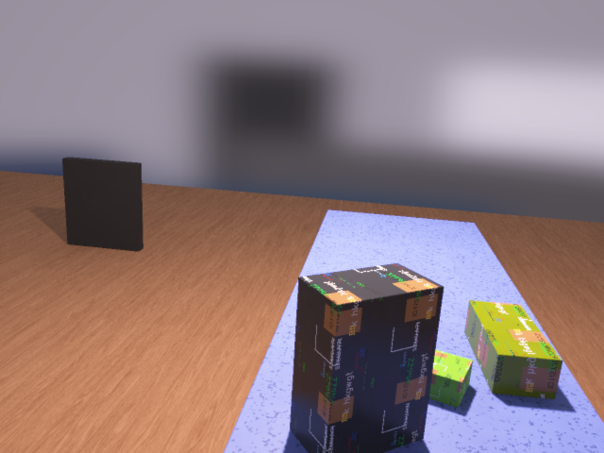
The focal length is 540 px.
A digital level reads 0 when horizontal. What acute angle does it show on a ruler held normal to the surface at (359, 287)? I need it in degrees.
90 deg
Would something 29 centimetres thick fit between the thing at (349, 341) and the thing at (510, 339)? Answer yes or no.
no
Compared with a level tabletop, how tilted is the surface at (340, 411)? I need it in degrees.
90 deg
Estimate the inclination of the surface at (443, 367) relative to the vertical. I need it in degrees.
90 deg
